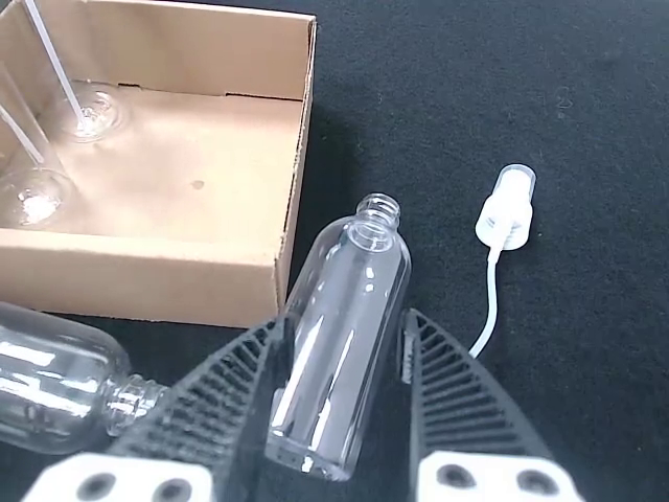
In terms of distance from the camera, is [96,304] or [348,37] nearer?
[96,304]

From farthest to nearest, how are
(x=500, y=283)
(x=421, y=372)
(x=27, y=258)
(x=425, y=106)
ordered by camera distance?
(x=425, y=106) → (x=500, y=283) → (x=27, y=258) → (x=421, y=372)

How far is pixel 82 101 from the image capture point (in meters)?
0.261

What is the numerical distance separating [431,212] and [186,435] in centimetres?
17.5

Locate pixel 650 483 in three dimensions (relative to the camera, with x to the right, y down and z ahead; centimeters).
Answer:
(11.6, 8.6, 17.0)

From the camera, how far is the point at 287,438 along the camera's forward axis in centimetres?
14.3

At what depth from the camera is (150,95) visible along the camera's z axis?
0.274m

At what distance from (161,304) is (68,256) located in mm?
40

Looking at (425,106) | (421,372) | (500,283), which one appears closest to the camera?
(421,372)

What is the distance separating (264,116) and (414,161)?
0.286 feet

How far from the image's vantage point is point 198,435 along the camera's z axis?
0.091 metres

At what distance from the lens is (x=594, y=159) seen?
0.263 meters

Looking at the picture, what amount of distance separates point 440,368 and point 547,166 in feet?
0.626

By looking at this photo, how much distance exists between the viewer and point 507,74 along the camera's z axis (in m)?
0.304

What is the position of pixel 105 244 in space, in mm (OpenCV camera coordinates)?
(-70, -1, 150)

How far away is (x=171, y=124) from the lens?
0.860 feet

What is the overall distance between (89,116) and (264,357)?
0.676 ft

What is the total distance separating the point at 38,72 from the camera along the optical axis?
0.251m

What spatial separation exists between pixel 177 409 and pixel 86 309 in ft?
0.387

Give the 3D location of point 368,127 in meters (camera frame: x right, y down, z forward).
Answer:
(0.023, -0.069, 0.273)

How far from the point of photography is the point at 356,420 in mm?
152

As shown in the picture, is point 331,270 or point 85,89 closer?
point 331,270
